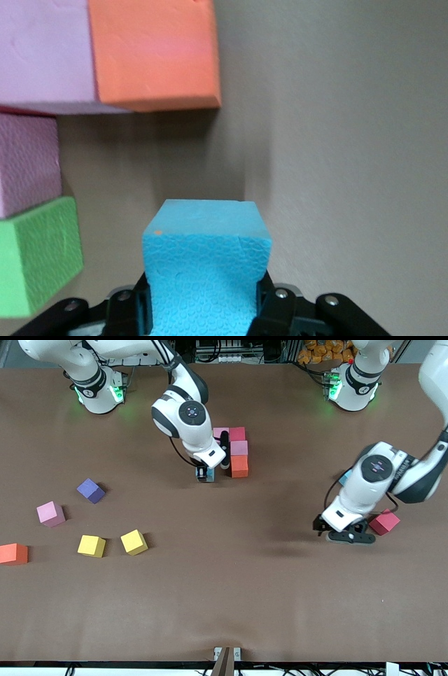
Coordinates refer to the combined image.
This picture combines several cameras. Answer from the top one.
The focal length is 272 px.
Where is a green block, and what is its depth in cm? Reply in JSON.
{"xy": [35, 255], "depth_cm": 16.5}
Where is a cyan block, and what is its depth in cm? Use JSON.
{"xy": [205, 262], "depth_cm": 11.8}
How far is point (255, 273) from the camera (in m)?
0.120
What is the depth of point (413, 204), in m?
0.201
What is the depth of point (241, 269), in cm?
11.9
